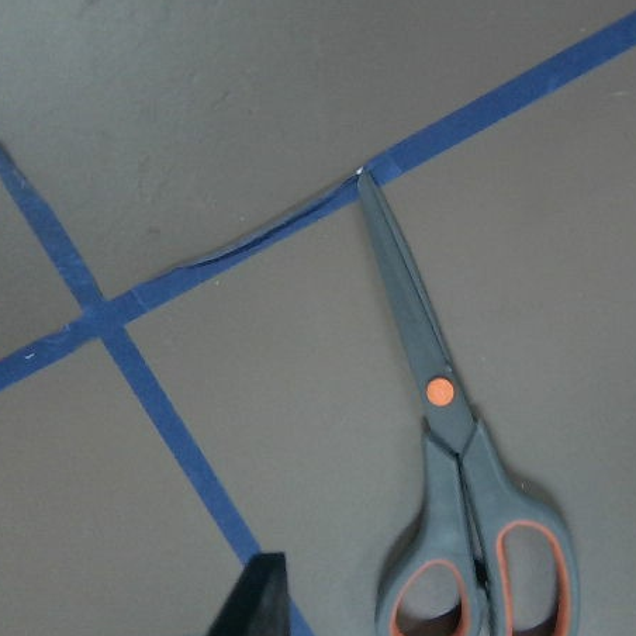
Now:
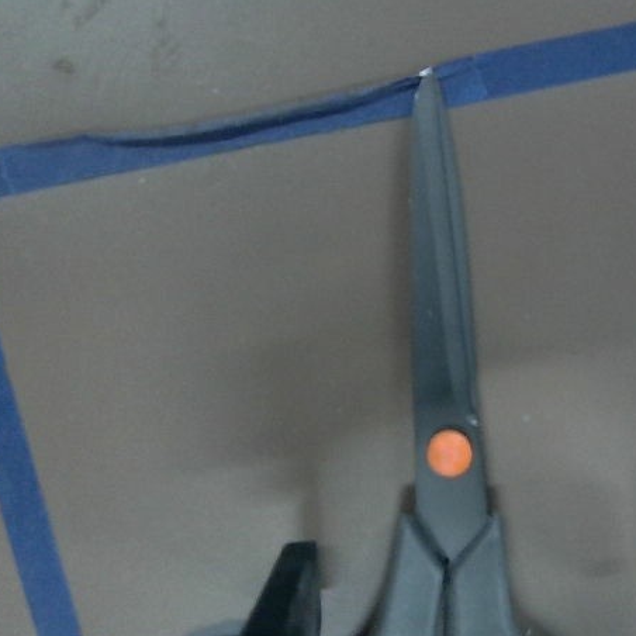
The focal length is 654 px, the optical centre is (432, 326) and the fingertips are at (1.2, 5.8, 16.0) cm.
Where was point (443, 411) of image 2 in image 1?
[430, 368]
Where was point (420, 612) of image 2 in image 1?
[449, 486]
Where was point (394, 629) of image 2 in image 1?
[436, 499]
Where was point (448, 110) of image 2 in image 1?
[380, 188]
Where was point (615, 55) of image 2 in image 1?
[472, 122]
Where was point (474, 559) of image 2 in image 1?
[472, 449]
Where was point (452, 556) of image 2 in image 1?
[459, 450]
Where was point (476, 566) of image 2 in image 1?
[475, 452]
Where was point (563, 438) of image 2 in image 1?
[509, 363]
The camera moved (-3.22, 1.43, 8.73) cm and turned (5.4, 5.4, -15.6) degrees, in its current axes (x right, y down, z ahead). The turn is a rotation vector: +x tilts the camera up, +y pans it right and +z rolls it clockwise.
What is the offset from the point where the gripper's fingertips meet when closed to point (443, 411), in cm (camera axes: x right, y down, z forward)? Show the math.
In image 1: (430, 368)
Lens distortion: small
Corrected for the turn = (430, 368) rotated by (-5.4, -5.4, 15.6) degrees = (349, 420)
Shift in x = 349 − 443 = -94 px
Pixels from centre = 349 − 432 = -83 px
Depth = (focal length × move right − pixels from centre × move ahead) ÷ shift = (654 × (-3.22) − (-83) × 8.73) ÷ (-94) = (-2105.88 − (-724.59)) ÷ (-94) = -1381.29 ÷ (-94) = 14.7 cm
Right of the camera = (x − centre x) × depth ÷ focal length = (443 − 432) × 14.7 ÷ 654 = 0.2 cm
Down from the camera = (y − centre y) × depth ÷ focal length = (411 − 326) × 14.7 ÷ 654 = 1.9 cm
Offset = (right, down, depth) − fingertips = (0.2, 1.9, 14.7) − (1.2, 5.8, 16.0) = (-1.0, -3.9, -1.3) cm
Between the fingers? no
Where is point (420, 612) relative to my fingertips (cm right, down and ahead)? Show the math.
In image 1: (449, 486)
Lens distortion: small
Corrected for the turn = (449, 486) rotated by (-5.4, -5.4, 15.6) degrees = (334, 543)
Shift in x = 334 − 420 = -86 px
Pixels from centre = 334 − 432 = -98 px
Depth = (focal length × move right − pixels from centre × move ahead) ÷ shift = (654 × (-3.22) − (-98) × 8.73) ÷ (-86) = (-2105.88 − (-855.54)) ÷ (-86) = -1250.34 ÷ (-86) = 14.5 cm
Right of the camera = (x − centre x) × depth ÷ focal length = (420 − 432) × 14.5 ÷ 654 = -0.3 cm
Down from the camera = (y − centre y) × depth ÷ focal length = (612 − 326) × 14.5 ÷ 654 = 6.3 cm
Offset = (right, down, depth) − fingertips = (-0.3, 6.3, 14.5) − (1.2, 5.8, 16.0) = (-1.5, 0.5, -1.5) cm
Between the fingers? yes
